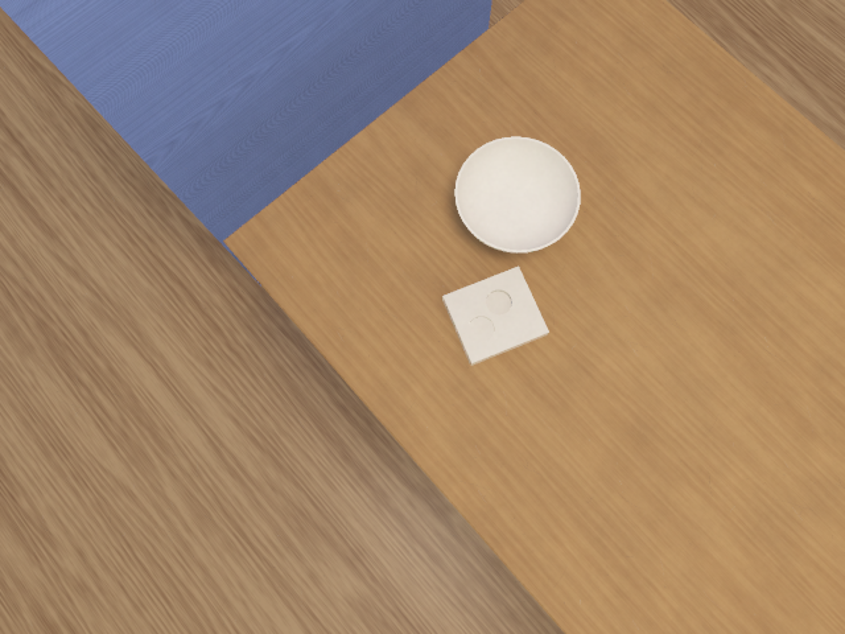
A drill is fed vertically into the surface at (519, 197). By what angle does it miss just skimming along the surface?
approximately 90°
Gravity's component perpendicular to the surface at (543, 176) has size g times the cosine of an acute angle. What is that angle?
approximately 41°
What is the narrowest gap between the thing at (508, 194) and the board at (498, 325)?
approximately 18 millimetres
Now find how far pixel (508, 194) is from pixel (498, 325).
approximately 182 millimetres
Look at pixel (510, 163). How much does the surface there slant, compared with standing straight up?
approximately 47°
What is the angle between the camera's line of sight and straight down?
approximately 14°
